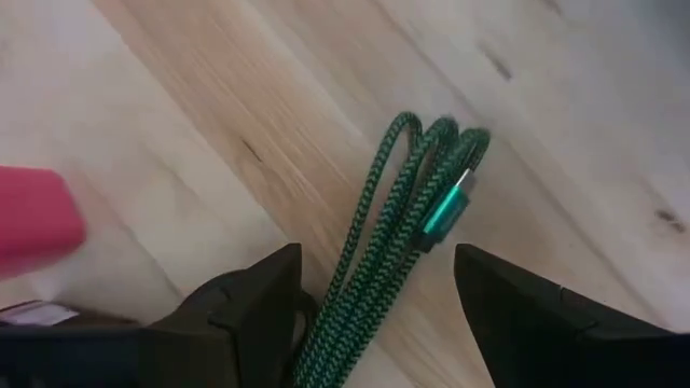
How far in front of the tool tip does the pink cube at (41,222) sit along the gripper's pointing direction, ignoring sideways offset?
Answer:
0.8 centimetres.
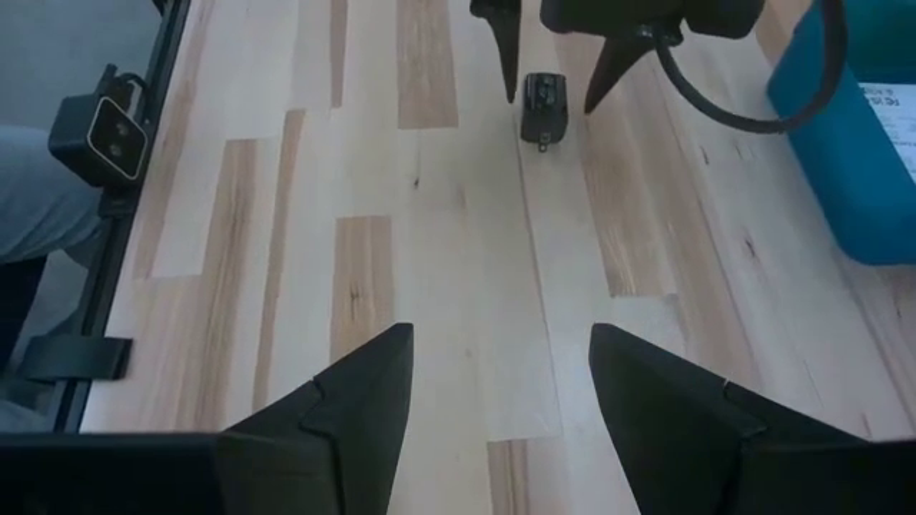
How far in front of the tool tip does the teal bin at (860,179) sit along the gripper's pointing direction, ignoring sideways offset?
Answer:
19.2 centimetres.
